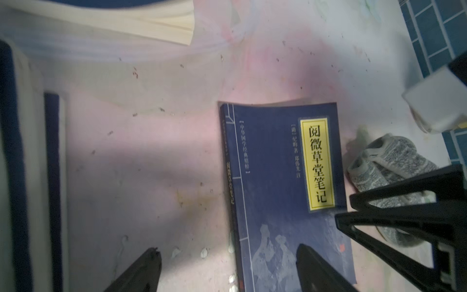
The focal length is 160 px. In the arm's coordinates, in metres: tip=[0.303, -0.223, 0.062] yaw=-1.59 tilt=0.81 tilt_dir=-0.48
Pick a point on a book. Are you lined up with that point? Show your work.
Book: at (282, 143)
Spot straight below the gripper: (204, 233)
Offset right in the picture ≈ 0.073 m
Offset up in the picture ≈ 0.077 m
Picture right, in the arm's axes = (cos(yaw), sin(yaw)) = (cos(-1.59), sin(-1.59)) = (-0.019, -1.000)
Picture up, in the arm's axes = (-sin(yaw), cos(yaw)) = (1.000, -0.019)
Move = offset right × picture right + offset up × picture up = 0.073 × (-0.019, -1.000) + 0.077 × (1.000, -0.019) = (0.076, -0.074) m
Target = tip + move = (0.303, -0.223) + (0.076, -0.074) = (0.379, -0.297) m
Distance to move = √(0.076² + (-0.074)²) = 0.106 m
Lined up (within 0.02 m)? 0.106 ≥ 0.02, so no
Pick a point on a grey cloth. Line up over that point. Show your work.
Grey cloth: at (390, 161)
Spot straight below the gripper: (204, 233)
Offset right in the picture ≈ 0.249 m
Offset up in the picture ≈ 0.072 m
Picture right, in the arm's axes = (cos(yaw), sin(yaw)) = (cos(-1.59), sin(-1.59)) = (-0.019, -1.000)
Picture up, in the arm's axes = (-sin(yaw), cos(yaw)) = (1.000, -0.019)
Move = offset right × picture right + offset up × picture up = 0.249 × (-0.019, -1.000) + 0.072 × (1.000, -0.019) = (0.067, -0.250) m
Target = tip + move = (0.303, -0.223) + (0.067, -0.250) = (0.370, -0.473) m
Distance to move = √(0.067² + (-0.250)²) = 0.259 m
Lined up before moving (within 0.02 m)? 0.259 ≥ 0.02, so no
